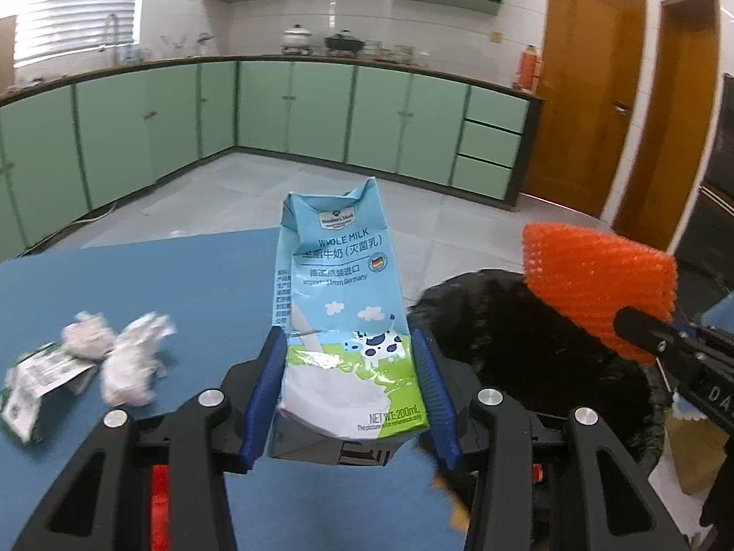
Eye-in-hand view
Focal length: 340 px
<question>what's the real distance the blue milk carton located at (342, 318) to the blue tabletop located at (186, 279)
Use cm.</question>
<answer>The distance of the blue milk carton located at (342, 318) from the blue tabletop located at (186, 279) is about 31.5 cm.</answer>
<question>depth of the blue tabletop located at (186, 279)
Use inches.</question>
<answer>Seen from the camera, the blue tabletop located at (186, 279) lies at a depth of 14.7 in.</answer>
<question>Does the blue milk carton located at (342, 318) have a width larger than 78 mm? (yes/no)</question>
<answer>no</answer>
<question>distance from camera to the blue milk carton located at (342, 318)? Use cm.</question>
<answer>The blue milk carton located at (342, 318) is at a depth of 12.6 cm.</answer>
